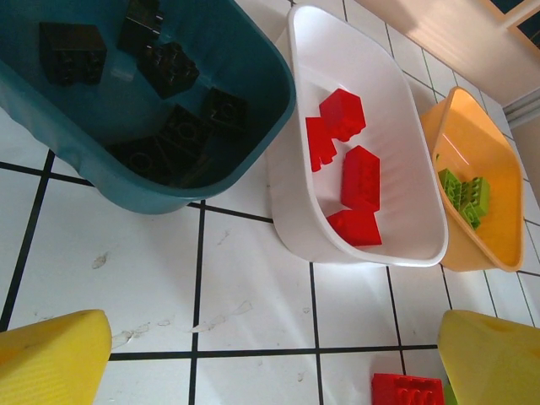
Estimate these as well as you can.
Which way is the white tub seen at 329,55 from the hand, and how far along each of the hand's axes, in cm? right: 6.3 cm, then up: 5.7 cm, then forward: 32.6 cm
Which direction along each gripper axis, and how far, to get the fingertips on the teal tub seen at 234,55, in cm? left: 2.9 cm, then up: 6.1 cm, then forward: 22.0 cm
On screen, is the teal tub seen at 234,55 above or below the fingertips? above
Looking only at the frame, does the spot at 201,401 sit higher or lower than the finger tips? lower
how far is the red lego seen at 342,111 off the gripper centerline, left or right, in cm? right: 7.0 cm
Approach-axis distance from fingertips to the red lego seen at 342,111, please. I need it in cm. 26.7 cm
